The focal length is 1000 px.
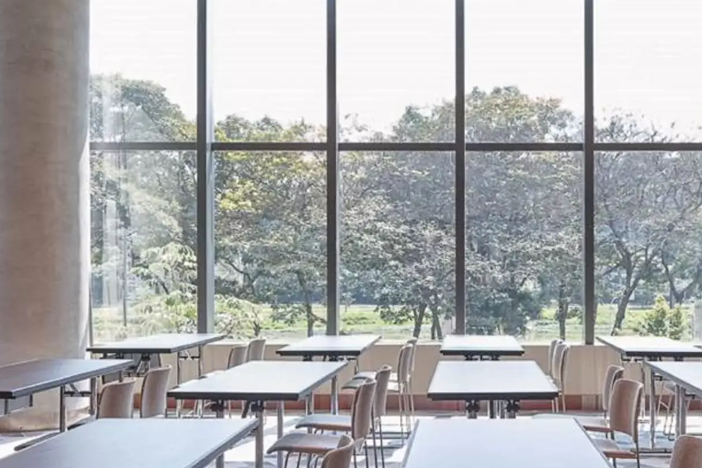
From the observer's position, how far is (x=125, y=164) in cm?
1051

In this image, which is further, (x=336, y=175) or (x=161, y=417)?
(x=336, y=175)

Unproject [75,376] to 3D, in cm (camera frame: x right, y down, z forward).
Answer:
(-167, 88, 632)

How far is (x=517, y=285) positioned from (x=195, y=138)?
362 cm

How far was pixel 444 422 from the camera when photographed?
3.88m

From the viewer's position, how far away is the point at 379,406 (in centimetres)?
631

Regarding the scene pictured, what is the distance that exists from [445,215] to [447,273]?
1.97 ft

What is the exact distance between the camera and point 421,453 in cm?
326

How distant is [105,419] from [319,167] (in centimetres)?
646

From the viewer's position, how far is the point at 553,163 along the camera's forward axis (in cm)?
1011

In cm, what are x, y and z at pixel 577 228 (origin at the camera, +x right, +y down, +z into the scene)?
(233, -6, 1009)

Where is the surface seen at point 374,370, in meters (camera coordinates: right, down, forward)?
(0.25, 1.37, 10.02)

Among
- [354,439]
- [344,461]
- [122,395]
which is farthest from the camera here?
[122,395]

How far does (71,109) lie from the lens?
8.83 meters

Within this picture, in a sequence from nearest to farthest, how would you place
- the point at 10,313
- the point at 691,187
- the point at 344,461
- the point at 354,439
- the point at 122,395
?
the point at 344,461 → the point at 354,439 → the point at 122,395 → the point at 10,313 → the point at 691,187

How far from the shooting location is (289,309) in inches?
411

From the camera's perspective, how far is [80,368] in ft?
22.0

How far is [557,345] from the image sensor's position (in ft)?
26.3

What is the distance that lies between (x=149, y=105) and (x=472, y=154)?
333 cm

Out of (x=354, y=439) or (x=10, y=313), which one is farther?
(x=10, y=313)

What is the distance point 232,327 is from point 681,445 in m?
7.45

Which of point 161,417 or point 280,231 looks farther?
point 280,231

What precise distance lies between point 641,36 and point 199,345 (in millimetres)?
5352
